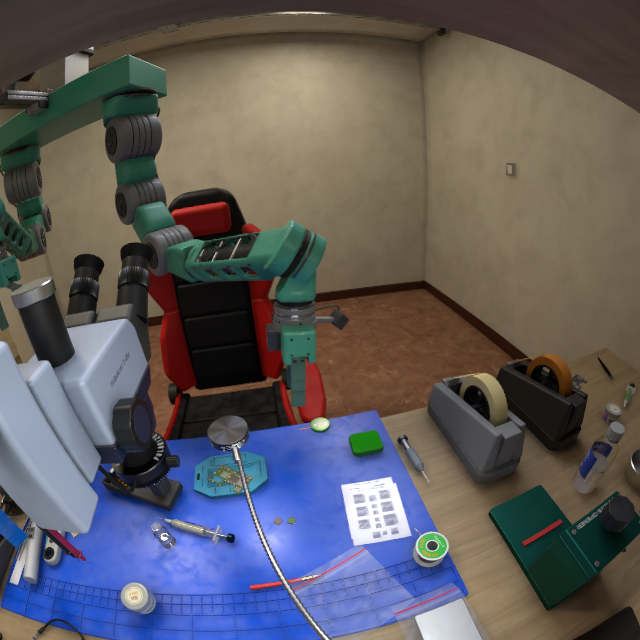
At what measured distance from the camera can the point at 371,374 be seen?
2.002 meters

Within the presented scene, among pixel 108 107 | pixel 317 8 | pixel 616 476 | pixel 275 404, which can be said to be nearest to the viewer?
pixel 317 8

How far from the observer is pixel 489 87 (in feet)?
5.309

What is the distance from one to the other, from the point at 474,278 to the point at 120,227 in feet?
9.790

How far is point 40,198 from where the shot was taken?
738mm

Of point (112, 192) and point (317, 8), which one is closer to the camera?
point (317, 8)

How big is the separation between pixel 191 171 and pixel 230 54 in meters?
1.067

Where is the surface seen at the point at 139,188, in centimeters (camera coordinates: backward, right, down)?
(-64.3, -42.0, -30.6)

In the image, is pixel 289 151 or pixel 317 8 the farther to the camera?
pixel 289 151

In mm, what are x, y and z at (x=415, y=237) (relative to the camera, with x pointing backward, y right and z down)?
(-3001, 919, -794)

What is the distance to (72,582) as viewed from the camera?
0.273m

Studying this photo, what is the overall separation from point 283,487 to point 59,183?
3150 millimetres

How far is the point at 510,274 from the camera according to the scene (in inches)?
76.10

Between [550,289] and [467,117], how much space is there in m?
1.406

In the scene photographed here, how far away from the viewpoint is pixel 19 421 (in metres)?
0.114

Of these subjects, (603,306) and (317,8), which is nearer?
(317,8)

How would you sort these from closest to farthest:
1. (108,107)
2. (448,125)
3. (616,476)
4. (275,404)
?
(616,476) < (108,107) < (275,404) < (448,125)

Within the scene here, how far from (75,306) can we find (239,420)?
9.42 inches

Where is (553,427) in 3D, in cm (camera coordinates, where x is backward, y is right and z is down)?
(-46.1, 41.7, 19.2)

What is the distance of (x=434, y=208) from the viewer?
2.766 meters

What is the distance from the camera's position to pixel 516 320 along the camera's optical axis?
1.936 meters

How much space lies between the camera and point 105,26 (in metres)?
0.075

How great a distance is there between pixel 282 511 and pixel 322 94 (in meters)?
2.855
